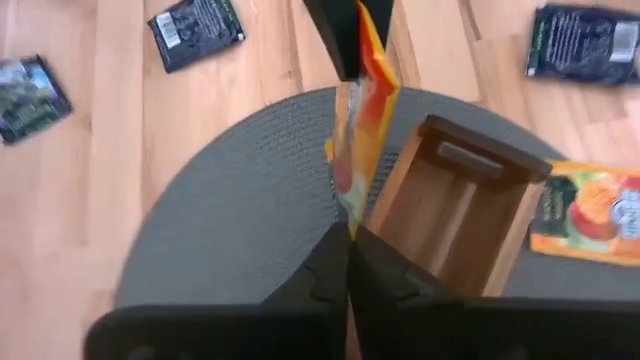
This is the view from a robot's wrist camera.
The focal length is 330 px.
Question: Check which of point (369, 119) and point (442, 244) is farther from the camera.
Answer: point (442, 244)

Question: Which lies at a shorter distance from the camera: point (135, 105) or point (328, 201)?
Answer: point (328, 201)

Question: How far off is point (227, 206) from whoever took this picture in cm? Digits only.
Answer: 24.5

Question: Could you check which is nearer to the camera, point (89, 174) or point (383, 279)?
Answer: point (383, 279)

